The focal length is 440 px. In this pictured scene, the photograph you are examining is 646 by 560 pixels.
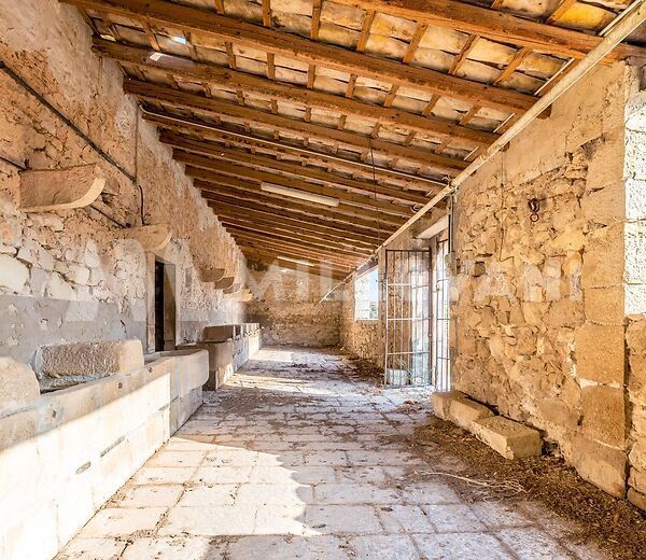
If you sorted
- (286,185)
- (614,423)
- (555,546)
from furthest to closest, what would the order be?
(286,185)
(614,423)
(555,546)

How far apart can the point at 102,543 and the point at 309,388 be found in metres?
4.65

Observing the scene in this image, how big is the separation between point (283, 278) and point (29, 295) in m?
14.1

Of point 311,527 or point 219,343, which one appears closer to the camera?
point 311,527

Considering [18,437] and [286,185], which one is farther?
[286,185]

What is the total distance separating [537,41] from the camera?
8.15 feet

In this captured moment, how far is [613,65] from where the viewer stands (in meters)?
2.62

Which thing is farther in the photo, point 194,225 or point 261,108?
point 194,225

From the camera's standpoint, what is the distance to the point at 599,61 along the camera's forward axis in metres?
2.62

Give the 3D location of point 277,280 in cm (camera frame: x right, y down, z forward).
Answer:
(-178, 2, 1702)

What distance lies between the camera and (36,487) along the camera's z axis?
188cm

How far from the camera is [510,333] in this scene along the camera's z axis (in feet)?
12.2

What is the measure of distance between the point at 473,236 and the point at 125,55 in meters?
3.70

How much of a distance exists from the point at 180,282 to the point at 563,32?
5.54 m

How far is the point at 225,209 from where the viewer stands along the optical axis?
359 inches

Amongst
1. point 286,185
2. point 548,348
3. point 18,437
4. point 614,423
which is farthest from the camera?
point 286,185

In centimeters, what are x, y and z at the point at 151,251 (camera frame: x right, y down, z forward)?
(-192, -32, 489)

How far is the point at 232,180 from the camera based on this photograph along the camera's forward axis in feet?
23.2

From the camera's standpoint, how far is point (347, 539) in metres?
2.21

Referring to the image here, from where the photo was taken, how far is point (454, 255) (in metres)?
4.83

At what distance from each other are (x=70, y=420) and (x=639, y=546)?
2.83 metres

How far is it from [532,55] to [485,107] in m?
0.58

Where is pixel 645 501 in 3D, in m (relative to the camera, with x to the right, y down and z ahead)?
(1.75, 1.20, 2.38)
